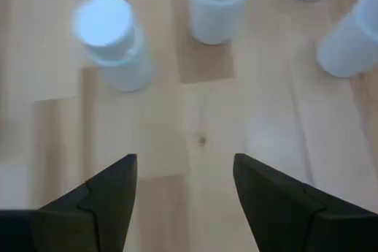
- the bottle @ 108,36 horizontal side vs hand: Left
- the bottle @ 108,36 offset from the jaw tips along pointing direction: 4.9 cm
